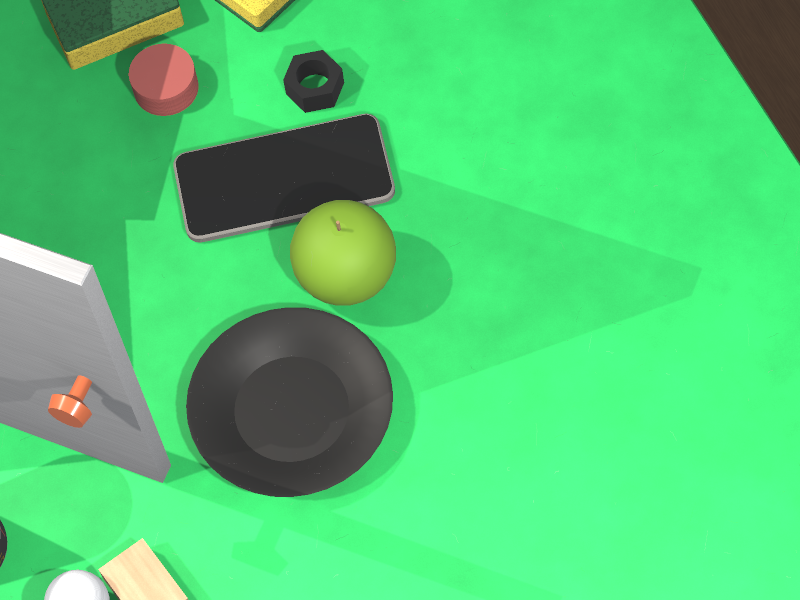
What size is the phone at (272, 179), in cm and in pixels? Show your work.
Real size ≈ 15.3 cm
Edges: (180, 200), (386, 155)
Apparent size = √((386 − 180)² + (200 − 155)²) = 211 px
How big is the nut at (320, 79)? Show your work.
Real size ≈ 4.3 cm
Edges: (284, 86), (342, 75)
Apparent size = √((342 − 284)² + (86 − 75)²) = 59 px
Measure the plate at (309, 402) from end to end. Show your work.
Real size ≈ 14.2 cm
Edges: (186, 402), (392, 402)
Apparent size = 392 − 186 = 206 px
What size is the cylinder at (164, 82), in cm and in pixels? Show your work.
Real size ≈ 5.4 cm
Edges: (155, 45), (172, 114)
Apparent size = √((172 − 155)² + (114 − 45)²) = 71 px
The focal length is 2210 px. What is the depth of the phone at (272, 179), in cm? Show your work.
Depth = focal length × real size / apparent size = 2210 × 15.3 / 211 = 160.3 cm
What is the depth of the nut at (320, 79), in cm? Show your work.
Depth = focal length × real size / apparent size = 2210 × 4.3 / 59 = 161.1 cm
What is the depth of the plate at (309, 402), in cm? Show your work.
Depth = focal length × real size / apparent size = 2210 × 14.2 / 206 = 152.3 cm
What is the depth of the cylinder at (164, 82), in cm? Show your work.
Depth = focal length × real size / apparent size = 2210 × 5.4 / 71 = 168.1 cm
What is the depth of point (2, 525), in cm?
149.4
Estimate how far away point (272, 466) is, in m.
1.508
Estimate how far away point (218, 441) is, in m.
1.513
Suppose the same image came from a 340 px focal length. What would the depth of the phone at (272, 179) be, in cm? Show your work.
Depth = focal length × real size / apparent size = 340 × 15.3 / 211 = 24.7 cm
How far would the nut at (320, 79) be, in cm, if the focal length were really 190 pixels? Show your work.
Depth = focal length × real size / apparent size = 190 × 4.3 / 59 = 13.8 cm
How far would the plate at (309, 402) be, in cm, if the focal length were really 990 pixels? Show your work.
Depth = focal length × real size / apparent size = 990 × 14.2 / 206 = 68.2 cm
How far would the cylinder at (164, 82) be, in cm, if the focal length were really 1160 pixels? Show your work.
Depth = focal length × real size / apparent size = 1160 × 5.4 / 71 = 88.2 cm
